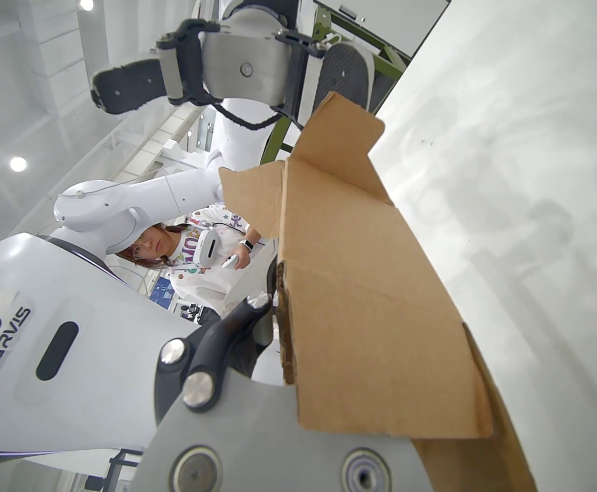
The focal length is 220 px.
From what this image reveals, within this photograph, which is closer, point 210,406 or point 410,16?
point 210,406

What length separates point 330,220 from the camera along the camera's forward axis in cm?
9.4

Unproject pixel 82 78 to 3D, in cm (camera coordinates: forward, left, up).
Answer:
(360.0, 374.7, 281.3)

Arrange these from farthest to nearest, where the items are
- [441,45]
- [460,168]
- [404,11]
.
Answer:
[404,11] → [441,45] → [460,168]

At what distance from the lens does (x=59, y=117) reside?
347.9 cm

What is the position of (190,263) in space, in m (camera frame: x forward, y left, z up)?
(0.873, 0.400, -0.114)

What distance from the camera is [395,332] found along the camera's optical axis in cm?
6.6

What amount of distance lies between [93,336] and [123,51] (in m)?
6.007

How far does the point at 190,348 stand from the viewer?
0.068 metres

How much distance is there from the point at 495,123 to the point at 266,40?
0.832ft

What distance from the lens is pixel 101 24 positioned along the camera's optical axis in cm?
331.8

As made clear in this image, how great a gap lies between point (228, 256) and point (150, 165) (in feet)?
18.560

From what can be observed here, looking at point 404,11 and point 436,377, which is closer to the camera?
point 436,377

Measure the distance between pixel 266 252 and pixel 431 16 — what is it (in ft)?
4.635

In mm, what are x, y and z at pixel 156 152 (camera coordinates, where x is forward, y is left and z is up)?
(5342, 3329, 2037)

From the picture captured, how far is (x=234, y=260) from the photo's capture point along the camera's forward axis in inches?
34.97

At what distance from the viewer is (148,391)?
30.9 cm

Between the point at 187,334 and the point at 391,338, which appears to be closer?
the point at 391,338

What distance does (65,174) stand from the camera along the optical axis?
12.809 ft

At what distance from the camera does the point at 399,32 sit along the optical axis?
102.6cm

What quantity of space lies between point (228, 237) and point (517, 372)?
0.902 m

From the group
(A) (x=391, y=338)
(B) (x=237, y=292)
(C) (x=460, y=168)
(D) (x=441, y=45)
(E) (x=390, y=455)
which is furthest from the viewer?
(D) (x=441, y=45)

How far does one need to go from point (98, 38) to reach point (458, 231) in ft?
19.225
